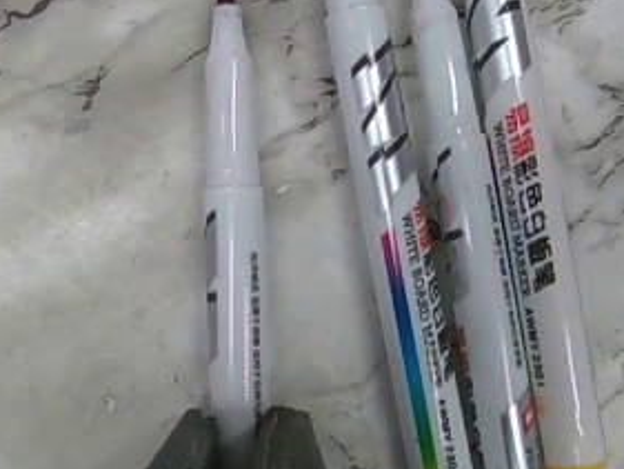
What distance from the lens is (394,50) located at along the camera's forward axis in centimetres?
15.3

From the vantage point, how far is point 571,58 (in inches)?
6.06

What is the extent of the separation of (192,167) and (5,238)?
34mm

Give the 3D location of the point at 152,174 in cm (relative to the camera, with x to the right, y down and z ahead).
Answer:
(-2.7, -1.0, 14.9)

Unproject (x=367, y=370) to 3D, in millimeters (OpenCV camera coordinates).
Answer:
(10, 24, 151)

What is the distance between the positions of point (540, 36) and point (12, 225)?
0.314 feet

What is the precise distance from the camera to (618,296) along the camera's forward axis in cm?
15.4

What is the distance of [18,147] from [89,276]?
0.081 ft

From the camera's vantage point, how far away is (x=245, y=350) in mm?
141

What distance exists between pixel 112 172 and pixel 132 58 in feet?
0.063

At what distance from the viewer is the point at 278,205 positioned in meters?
0.150

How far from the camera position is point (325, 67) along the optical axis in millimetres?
151

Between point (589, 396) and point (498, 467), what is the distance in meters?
0.019

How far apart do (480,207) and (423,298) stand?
1.7 centimetres

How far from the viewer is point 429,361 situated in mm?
143

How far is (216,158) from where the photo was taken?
0.143m

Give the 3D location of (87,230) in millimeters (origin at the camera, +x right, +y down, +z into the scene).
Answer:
(-38, -1, 148)

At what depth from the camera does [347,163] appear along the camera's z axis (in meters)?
0.151
